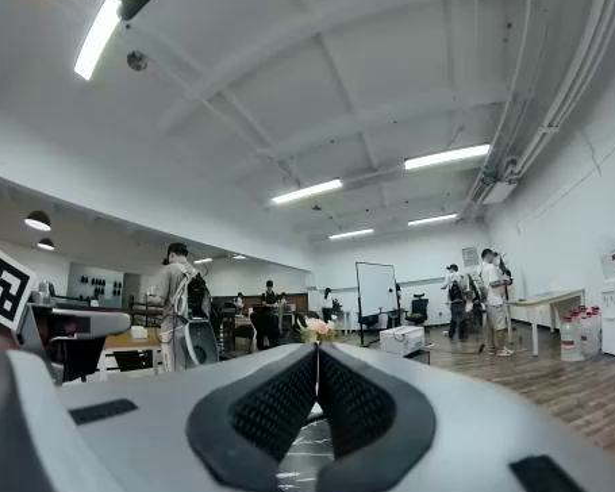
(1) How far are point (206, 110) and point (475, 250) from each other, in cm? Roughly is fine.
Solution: 688 centimetres
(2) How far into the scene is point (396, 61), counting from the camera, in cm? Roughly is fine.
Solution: 186 centimetres
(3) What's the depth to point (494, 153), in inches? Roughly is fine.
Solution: 101 inches
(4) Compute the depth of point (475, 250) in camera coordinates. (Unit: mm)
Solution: 4654 millimetres
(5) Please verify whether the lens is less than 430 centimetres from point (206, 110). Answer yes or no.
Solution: yes
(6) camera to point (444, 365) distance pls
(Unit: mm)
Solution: 2314 millimetres
